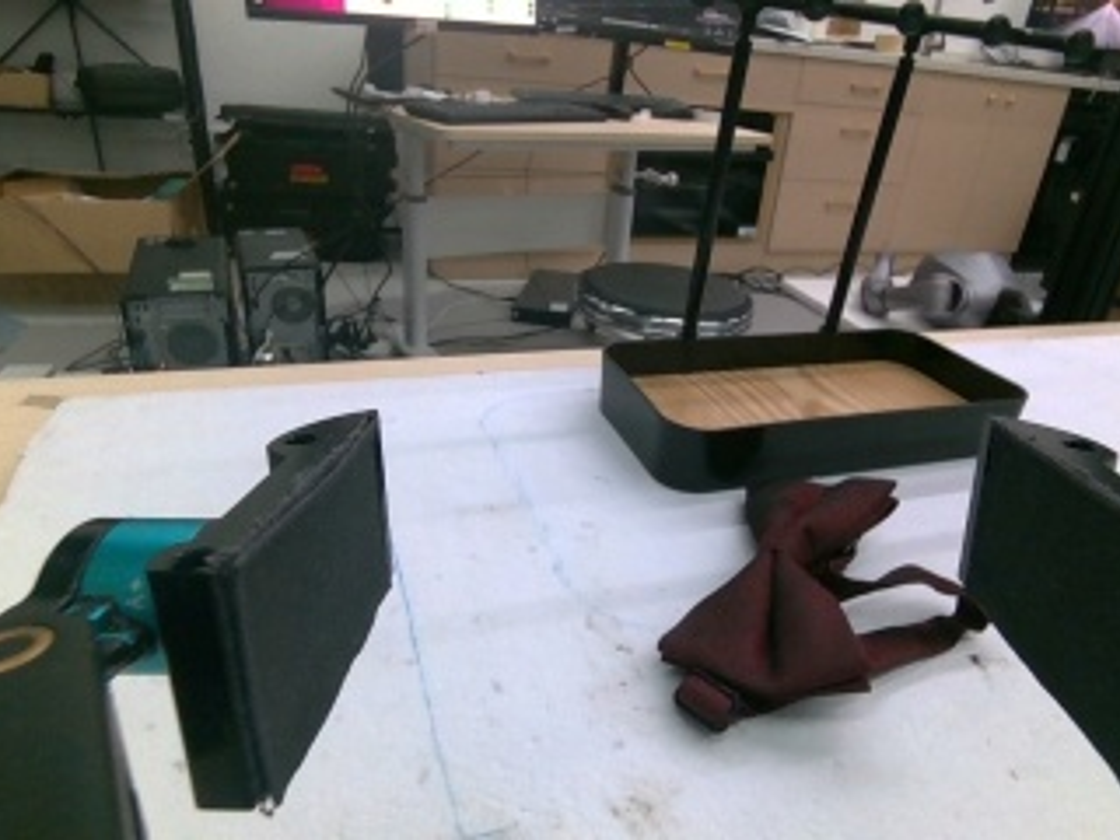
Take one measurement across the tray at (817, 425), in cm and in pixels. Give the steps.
Actual span ≈ 19.9 cm
Edge pixels: (608, 418), (1024, 399)
Span in pixels = √((1024 − 608)² + (418 − 399)²) = 416 px
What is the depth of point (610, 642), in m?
0.237
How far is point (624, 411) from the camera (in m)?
0.347
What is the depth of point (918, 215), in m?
3.187
